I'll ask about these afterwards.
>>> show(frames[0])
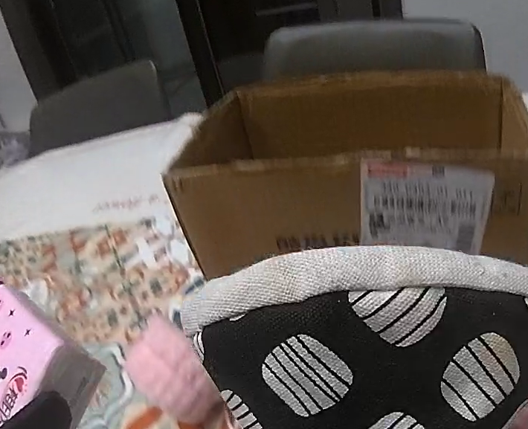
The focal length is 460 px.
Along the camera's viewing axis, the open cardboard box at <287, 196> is 27.6 centimeters out.
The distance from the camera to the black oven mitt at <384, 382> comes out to 8.3 centimeters.
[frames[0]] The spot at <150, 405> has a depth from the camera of 33.8 centimeters.
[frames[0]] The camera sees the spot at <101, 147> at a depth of 85.3 centimeters.
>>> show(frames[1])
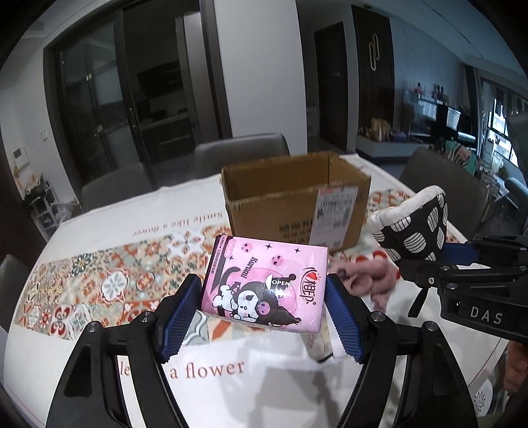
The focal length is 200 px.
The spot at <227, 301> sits 10.5 centimeters from the camera.
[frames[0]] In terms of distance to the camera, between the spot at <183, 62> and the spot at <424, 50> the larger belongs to the spot at <183, 62>.
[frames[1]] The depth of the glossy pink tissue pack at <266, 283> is 10.7 centimeters.
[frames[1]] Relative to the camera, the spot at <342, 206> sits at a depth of 30.9 centimeters.
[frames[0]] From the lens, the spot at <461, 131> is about 35.9 centimeters away.
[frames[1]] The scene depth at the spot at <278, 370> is 22.2 centimeters.
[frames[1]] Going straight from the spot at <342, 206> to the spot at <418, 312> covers 20.8 centimeters.
